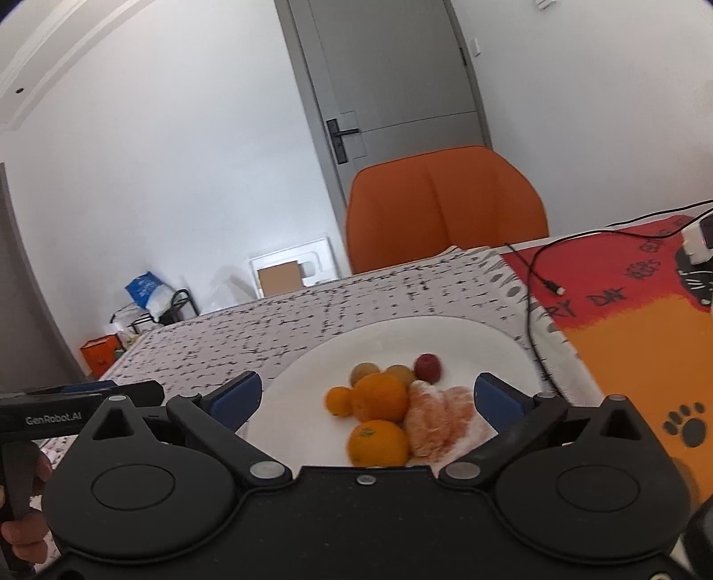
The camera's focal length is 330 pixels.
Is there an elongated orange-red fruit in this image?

No

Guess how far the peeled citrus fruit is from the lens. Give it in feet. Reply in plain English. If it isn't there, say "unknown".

Around 0.6 ft.

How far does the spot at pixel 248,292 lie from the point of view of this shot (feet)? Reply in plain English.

It's roughly 6.0 ft from the lens.

